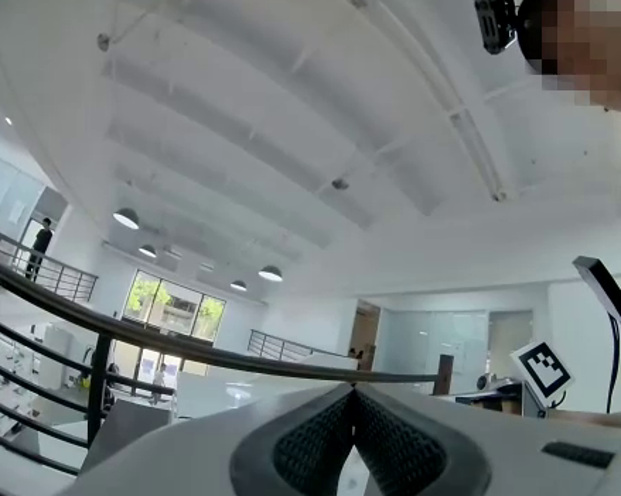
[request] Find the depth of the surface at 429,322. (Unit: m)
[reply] Approximately 4.322 m
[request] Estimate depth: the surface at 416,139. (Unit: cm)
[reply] Approximately 244.0 cm
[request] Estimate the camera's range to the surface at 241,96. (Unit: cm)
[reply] Approximately 277.9 cm
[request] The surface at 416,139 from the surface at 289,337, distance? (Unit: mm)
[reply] Approximately 5485 mm
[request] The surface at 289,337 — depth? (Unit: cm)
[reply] Approximately 573.3 cm
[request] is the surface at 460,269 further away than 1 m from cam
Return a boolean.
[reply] True
